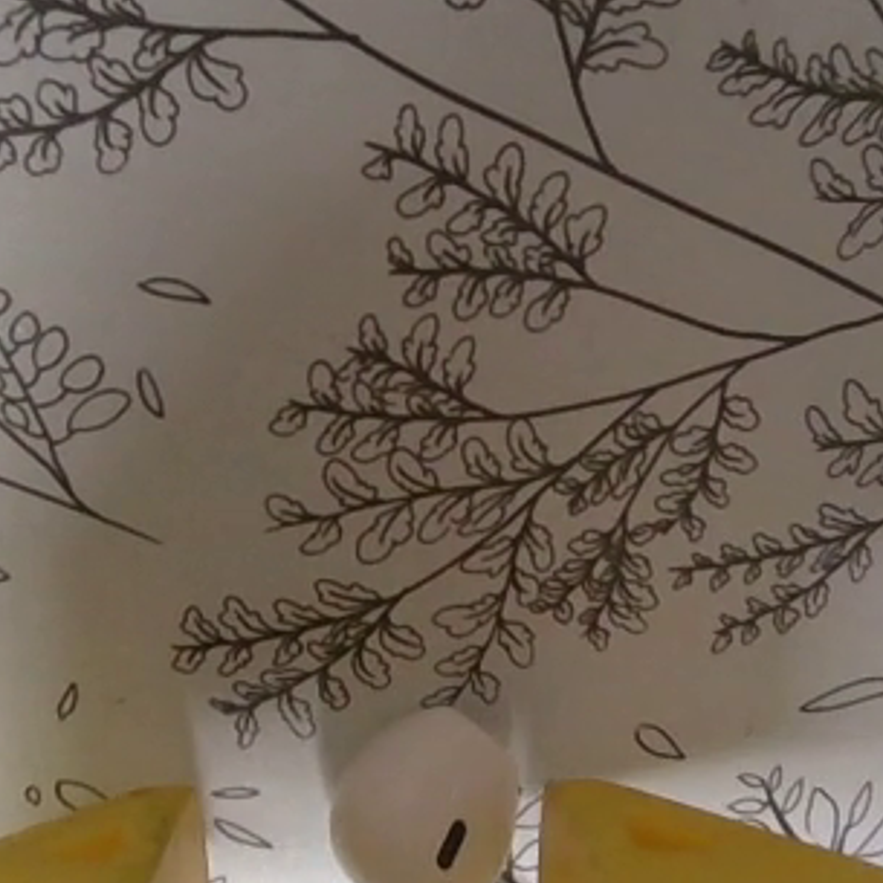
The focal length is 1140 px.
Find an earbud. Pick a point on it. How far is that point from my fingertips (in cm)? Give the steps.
Where the fingertips would meet: at (375, 835), depth ≈ 9.3 cm
Earbud: at (421, 826), depth ≈ 9.1 cm
Ahead = object depth − fingertip depth = 9.1 − 9.3 = -0.2 cm
Right of the fingertips ≈ 0.4 cm
Down from the fingertips ≈ -0.1 cm
Total distance = √(ahead² + right² + down²) = √((-0.2)² + 0.4² + (-0.1)²) = 0.5 cm
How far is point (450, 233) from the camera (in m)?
0.08
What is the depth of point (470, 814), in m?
0.09
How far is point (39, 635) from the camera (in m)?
0.09
